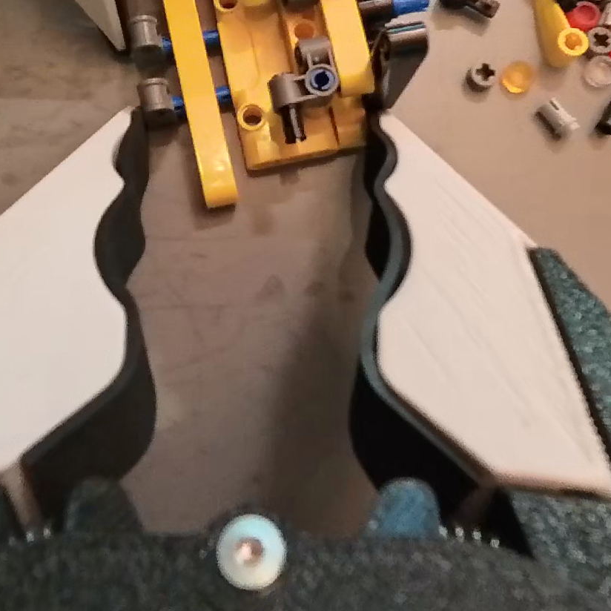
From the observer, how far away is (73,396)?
72 millimetres

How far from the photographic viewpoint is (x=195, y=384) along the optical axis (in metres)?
0.149

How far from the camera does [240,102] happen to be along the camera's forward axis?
0.140 meters

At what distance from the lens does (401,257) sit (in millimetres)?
100

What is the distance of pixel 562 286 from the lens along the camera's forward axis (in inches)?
3.51

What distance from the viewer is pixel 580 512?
0.220ft

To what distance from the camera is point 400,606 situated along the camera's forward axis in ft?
0.184

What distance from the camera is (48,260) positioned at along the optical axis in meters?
0.087
